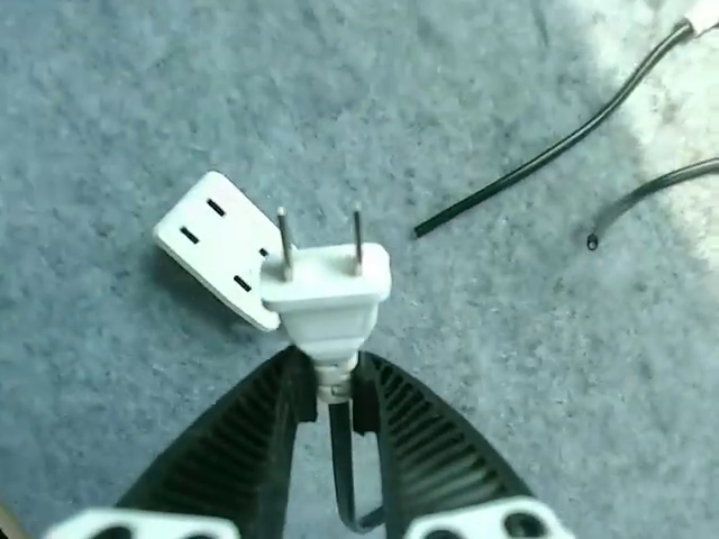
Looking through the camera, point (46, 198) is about 17 centimetres away.
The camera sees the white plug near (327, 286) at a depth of 10 centimetres.
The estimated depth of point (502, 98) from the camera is 19 centimetres.
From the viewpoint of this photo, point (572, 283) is 20 centimetres away.
